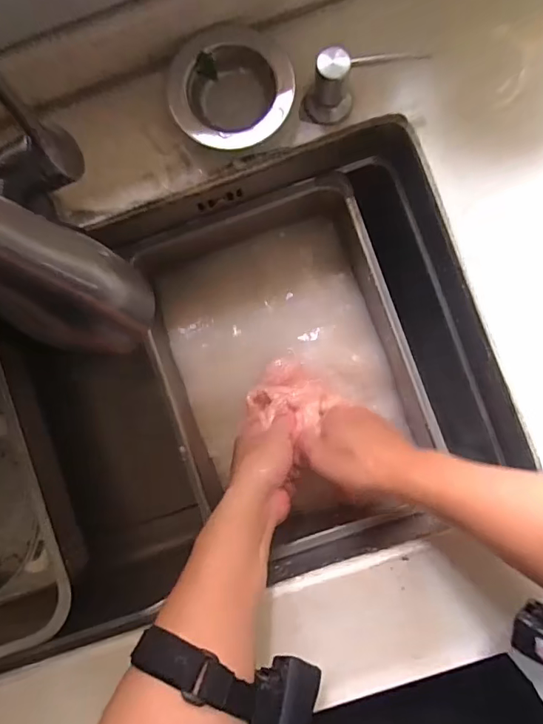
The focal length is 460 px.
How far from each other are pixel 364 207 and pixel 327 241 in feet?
0.254

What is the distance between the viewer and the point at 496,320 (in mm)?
401

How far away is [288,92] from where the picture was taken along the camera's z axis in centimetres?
39.4

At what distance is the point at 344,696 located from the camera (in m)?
0.386

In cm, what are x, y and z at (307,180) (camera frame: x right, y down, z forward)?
(3.8, -19.1, 48.3)

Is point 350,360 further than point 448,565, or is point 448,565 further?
point 350,360

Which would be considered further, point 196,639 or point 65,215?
point 65,215

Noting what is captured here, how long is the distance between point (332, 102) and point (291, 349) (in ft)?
0.823

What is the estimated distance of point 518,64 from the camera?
16.12 inches

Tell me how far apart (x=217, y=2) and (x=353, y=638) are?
553 mm

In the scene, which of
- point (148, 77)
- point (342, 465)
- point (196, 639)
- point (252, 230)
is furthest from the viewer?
point (252, 230)

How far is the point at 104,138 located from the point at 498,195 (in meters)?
0.361

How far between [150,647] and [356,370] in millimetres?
342

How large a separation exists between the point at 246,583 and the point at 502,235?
356mm

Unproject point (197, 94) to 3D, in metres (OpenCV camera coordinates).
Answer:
(-0.066, -0.236, 0.406)

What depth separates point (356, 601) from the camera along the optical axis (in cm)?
39.7

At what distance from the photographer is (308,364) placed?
0.529 meters

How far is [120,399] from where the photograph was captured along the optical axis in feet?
2.217

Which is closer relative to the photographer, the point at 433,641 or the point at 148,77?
the point at 433,641

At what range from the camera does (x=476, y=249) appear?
0.403m

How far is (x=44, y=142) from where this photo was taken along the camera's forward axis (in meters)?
0.322

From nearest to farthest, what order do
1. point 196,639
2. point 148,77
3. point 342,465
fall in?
point 196,639 → point 342,465 → point 148,77

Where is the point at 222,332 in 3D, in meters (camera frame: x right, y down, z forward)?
(-0.057, -0.035, 0.532)
